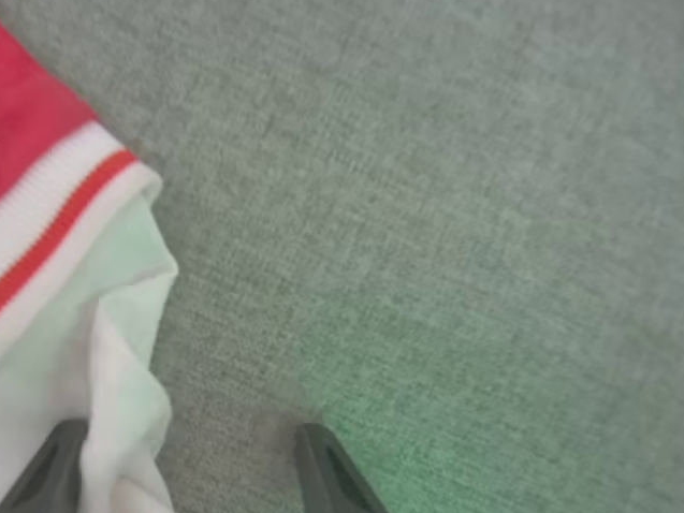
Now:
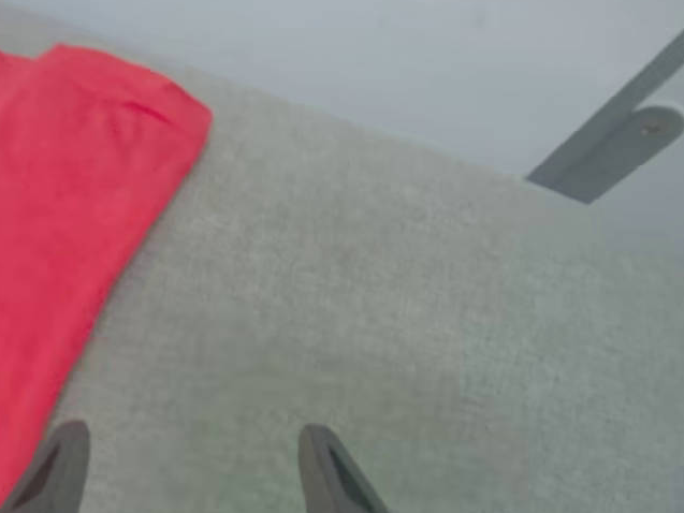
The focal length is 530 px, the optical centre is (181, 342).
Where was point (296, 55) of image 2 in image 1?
out of view
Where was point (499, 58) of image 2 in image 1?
out of view
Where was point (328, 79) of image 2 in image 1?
out of view
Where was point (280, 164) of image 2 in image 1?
out of view
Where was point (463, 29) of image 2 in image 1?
out of view
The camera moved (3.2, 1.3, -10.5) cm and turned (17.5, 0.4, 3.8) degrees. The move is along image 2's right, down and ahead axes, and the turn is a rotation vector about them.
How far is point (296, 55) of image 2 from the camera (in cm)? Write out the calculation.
In image 1: out of view, so can't triangulate
Depth ≈ 33.9 cm
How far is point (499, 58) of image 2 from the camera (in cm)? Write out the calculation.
In image 1: out of view, so can't triangulate
Depth ≈ 30.8 cm
